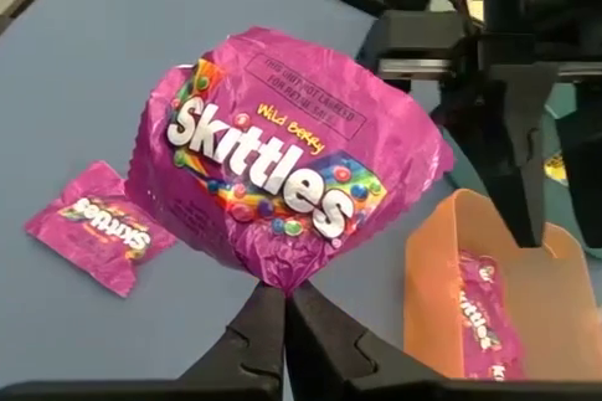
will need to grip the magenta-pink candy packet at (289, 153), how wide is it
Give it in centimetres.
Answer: 7.2 cm
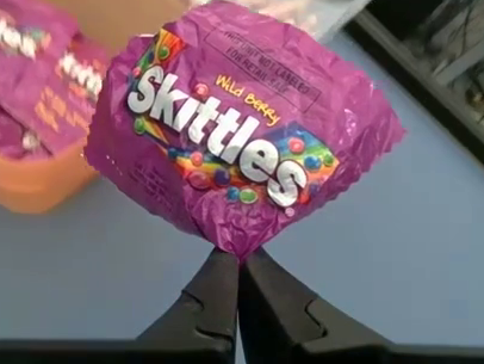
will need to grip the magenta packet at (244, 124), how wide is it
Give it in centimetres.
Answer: 7.3 cm
